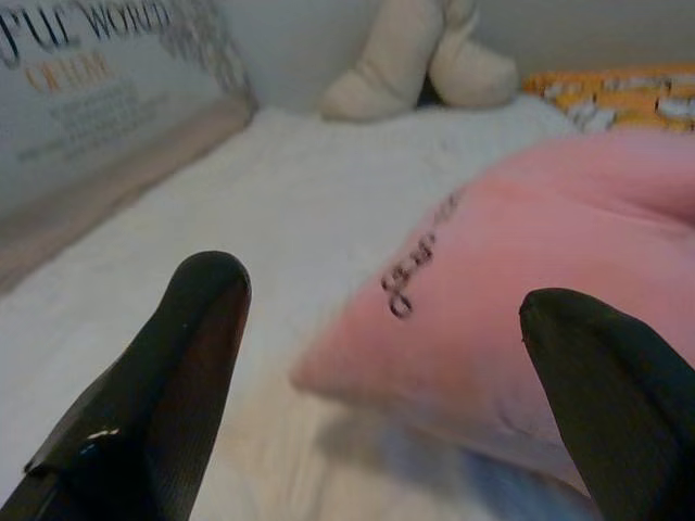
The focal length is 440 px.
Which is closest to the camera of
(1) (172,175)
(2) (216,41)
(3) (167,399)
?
(3) (167,399)

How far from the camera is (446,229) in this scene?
0.259 meters

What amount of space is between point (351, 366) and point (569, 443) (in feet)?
0.538

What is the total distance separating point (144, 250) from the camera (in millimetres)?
585

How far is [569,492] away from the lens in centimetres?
24.8

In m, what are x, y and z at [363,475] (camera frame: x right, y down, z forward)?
(0.009, 0.130, 0.272)

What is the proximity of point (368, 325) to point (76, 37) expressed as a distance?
789 millimetres

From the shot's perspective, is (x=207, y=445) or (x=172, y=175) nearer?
(x=207, y=445)

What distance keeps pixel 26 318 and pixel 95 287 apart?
7.2cm

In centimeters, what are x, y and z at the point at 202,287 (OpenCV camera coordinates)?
(-2.8, 0.4, 8.5)

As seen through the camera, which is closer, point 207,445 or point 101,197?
point 207,445

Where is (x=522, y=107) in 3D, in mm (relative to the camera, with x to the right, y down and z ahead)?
(390, -351, 987)

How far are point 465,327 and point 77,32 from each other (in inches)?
33.09

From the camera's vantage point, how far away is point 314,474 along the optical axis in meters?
0.276

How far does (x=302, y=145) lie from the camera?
2.993ft

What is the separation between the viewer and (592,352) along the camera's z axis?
0.250 ft

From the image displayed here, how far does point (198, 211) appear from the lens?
68.2 cm

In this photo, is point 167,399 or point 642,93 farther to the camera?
point 642,93

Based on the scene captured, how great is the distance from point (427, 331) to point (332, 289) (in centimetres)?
24.3

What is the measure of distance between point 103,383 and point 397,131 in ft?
3.053

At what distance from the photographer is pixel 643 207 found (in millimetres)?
246

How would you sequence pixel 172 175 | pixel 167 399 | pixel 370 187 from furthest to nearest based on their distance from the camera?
pixel 172 175
pixel 370 187
pixel 167 399

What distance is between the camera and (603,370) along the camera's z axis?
0.074 metres
